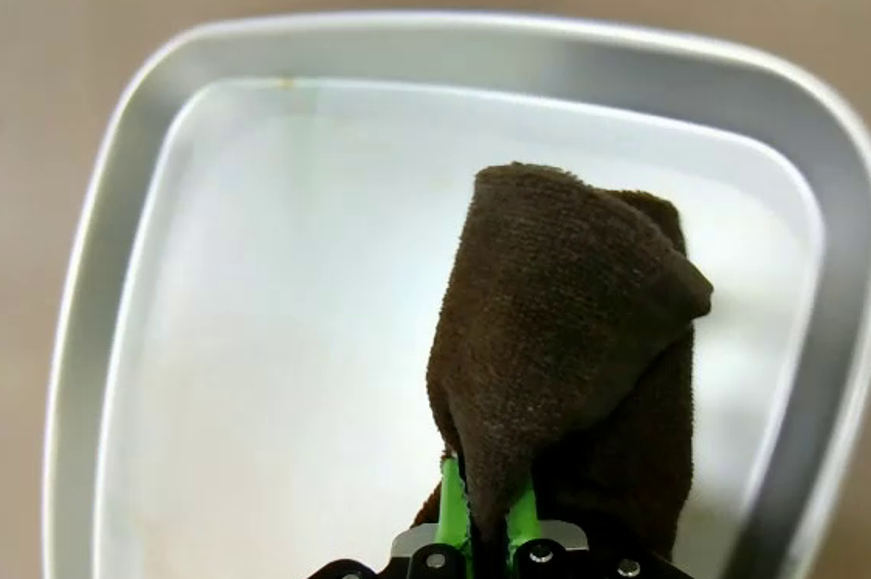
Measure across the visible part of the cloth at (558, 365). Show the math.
True size ~ 6.5 cm
Endpoints: (432, 352), (692, 380)
Size in the image = sqrt((692 - 432)**2 + (380 - 352)**2) = 262 px
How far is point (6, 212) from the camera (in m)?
0.295
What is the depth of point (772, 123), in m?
0.140
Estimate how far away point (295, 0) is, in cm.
21.3
